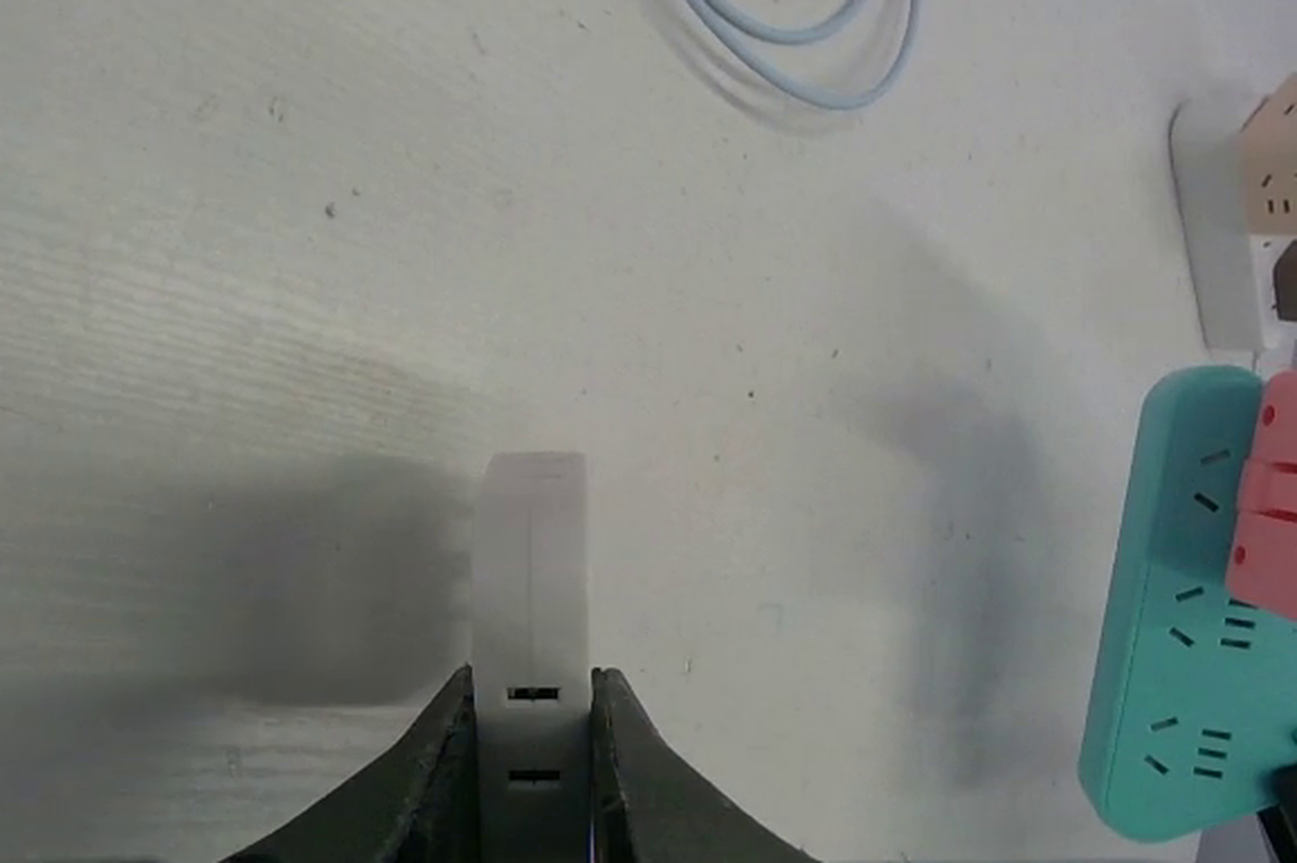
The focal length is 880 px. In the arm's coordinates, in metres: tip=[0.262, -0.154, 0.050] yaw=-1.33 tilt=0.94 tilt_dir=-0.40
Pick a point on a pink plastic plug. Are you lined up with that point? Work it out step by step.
Pink plastic plug: pixel (1264, 544)
Where the gripper would land, going straight down: (413, 629)
Offset right in the image: about 0.203 m
Offset up in the image: about 0.010 m
Image right, in the arm's axes = (cos(yaw), sin(yaw)) = (cos(-1.33), sin(-1.33)) = (0.238, -0.971)
Image up, in the arm's axes = (-sin(yaw), cos(yaw)) = (0.971, 0.238)
Move = offset right * image right + offset up * image up = 0.203 * (0.238, -0.971) + 0.010 * (0.971, 0.238) = (0.058, -0.195) m
Target = tip + move = (0.262, -0.154) + (0.058, -0.195) = (0.320, -0.349) m
Length of the move = sqrt(0.058^2 + (-0.195)^2) = 0.203 m
Lined up (within 0.02 m)? 0.203 >= 0.02, so no
